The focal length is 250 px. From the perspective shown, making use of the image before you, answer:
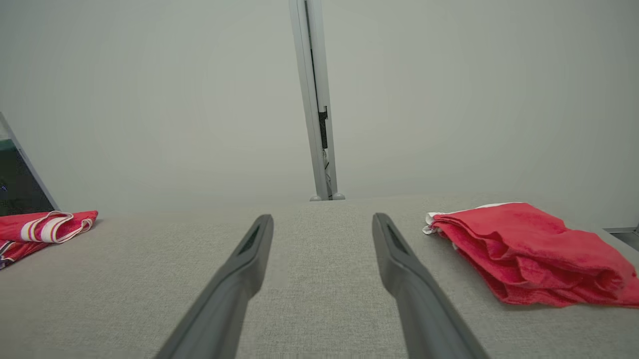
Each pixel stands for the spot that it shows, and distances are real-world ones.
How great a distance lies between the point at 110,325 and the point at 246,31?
614 mm

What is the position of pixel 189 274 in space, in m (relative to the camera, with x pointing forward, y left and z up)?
(0.293, 0.154, -0.116)

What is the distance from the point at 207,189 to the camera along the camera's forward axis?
77.6cm

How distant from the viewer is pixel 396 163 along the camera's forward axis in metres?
0.691

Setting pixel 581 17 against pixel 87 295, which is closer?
pixel 87 295

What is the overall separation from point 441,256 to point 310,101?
1.635 feet

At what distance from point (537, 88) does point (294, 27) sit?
60.0cm

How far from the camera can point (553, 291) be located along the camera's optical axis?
206 mm

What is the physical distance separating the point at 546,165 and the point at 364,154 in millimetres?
488

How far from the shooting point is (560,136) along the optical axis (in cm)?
60.2

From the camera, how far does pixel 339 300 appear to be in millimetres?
232

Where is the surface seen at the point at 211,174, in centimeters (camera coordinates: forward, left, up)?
(75.4, 32.5, 1.1)

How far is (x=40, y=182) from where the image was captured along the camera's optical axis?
809 mm

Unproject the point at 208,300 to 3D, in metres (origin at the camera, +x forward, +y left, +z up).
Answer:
(0.063, 0.028, -0.032)

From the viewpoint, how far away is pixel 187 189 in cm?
78.2

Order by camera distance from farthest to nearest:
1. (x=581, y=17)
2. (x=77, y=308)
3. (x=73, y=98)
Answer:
(x=73, y=98) > (x=581, y=17) > (x=77, y=308)

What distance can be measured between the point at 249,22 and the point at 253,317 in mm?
621

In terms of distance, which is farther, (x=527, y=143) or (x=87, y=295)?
(x=527, y=143)

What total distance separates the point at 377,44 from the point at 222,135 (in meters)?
0.474

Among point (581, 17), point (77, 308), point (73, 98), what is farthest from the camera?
point (73, 98)

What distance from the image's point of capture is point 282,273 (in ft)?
0.901

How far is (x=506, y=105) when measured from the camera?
0.591 meters
